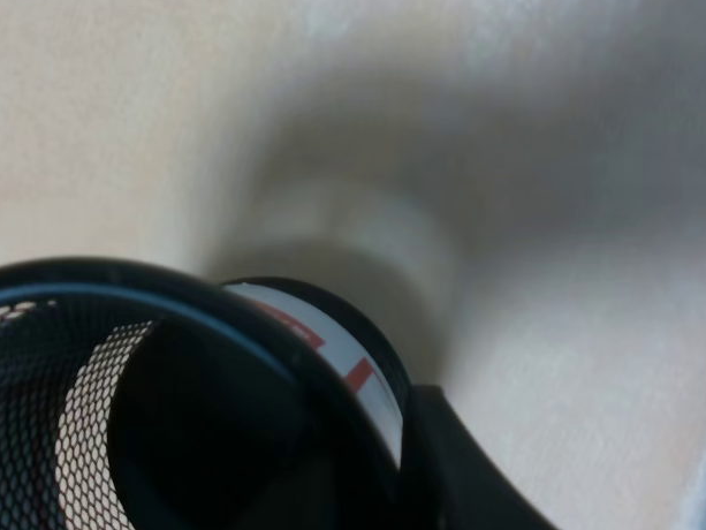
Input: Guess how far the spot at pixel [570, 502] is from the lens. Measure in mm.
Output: About 206 mm.
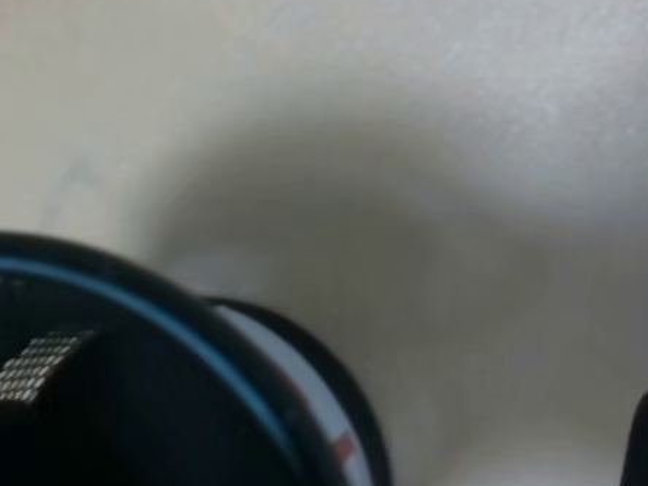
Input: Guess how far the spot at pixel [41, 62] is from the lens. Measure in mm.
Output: About 209 mm.
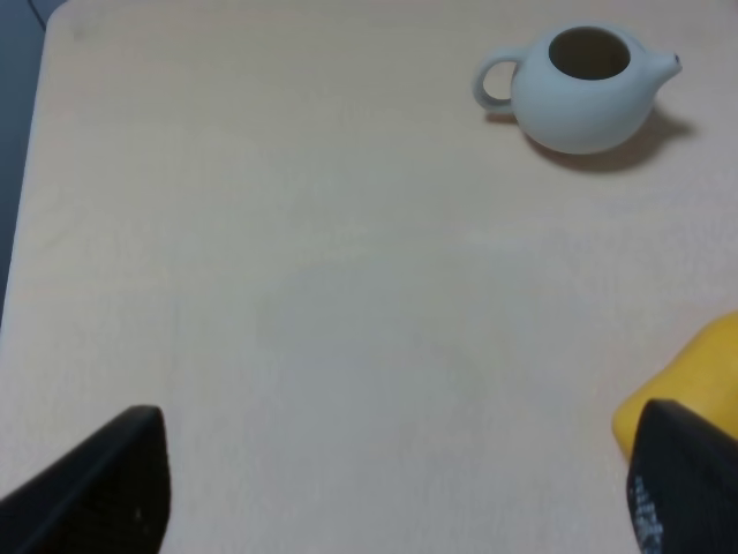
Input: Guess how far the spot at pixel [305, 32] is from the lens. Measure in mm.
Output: About 543 mm.
